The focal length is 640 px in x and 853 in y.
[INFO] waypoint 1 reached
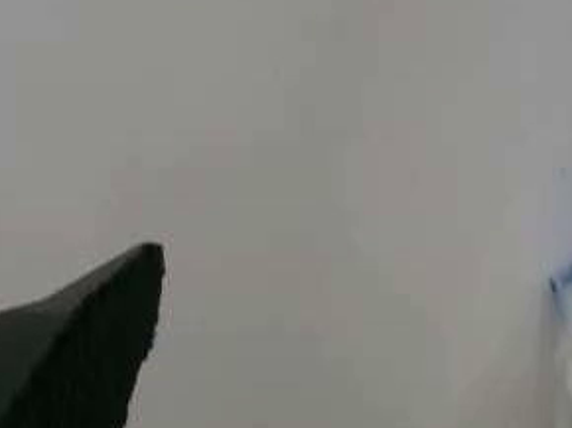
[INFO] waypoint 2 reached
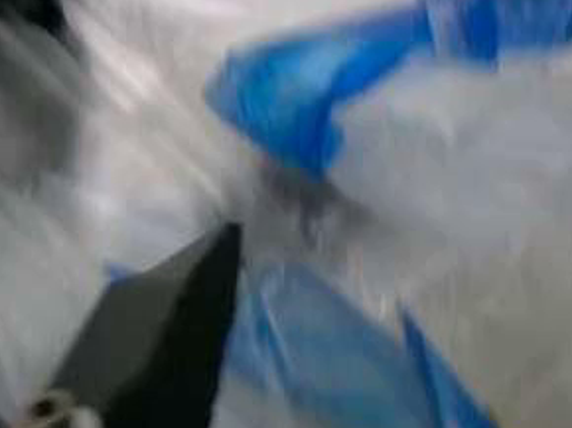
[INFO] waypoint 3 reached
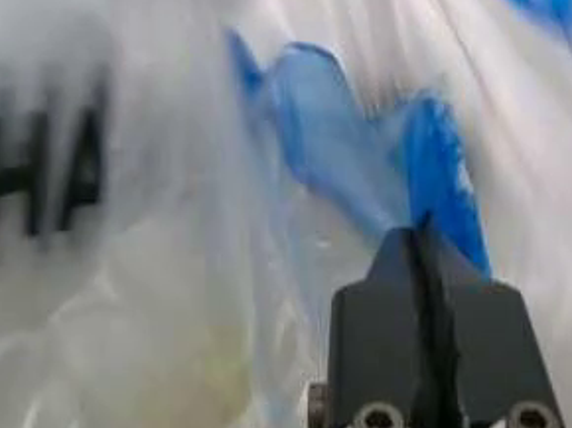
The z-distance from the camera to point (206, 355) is 251 millimeters.
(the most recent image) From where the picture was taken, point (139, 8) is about 227 millimeters away.
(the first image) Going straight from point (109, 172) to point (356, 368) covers 175 millimeters.
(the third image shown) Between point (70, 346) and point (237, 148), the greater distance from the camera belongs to point (237, 148).
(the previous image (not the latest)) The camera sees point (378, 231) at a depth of 283 millimeters.
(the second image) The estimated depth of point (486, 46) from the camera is 177 millimeters.
